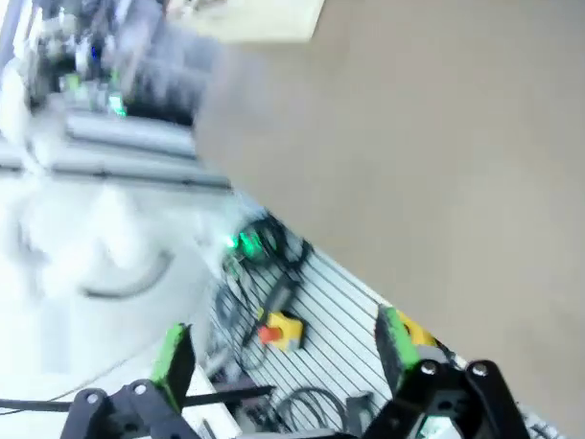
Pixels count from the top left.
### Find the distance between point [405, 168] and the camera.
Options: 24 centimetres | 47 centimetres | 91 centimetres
47 centimetres

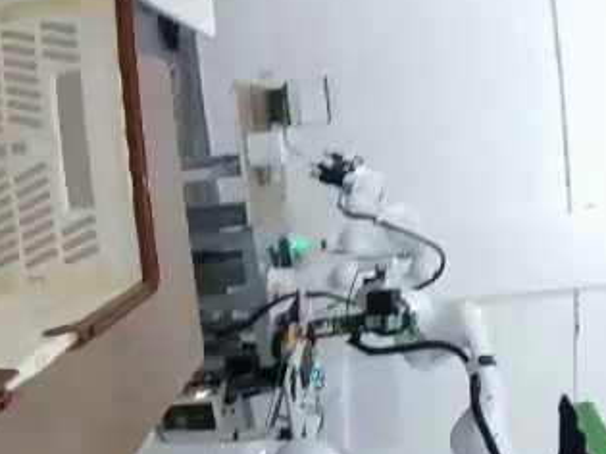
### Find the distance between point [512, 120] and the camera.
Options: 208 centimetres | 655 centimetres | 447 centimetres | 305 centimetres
447 centimetres

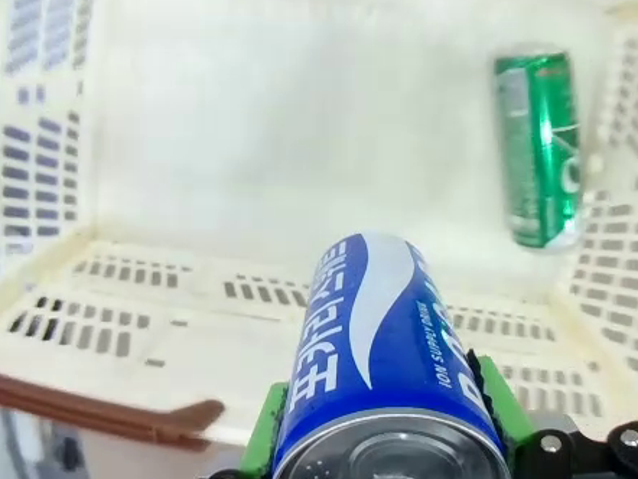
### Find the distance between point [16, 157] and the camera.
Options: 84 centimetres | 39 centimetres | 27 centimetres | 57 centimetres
27 centimetres

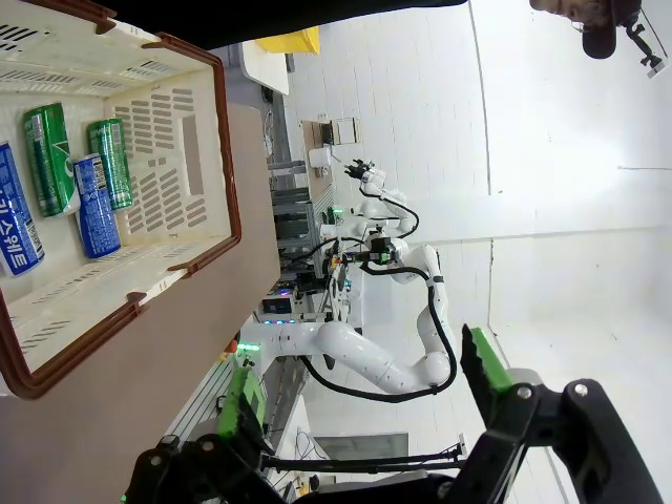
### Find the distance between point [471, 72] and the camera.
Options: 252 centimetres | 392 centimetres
392 centimetres

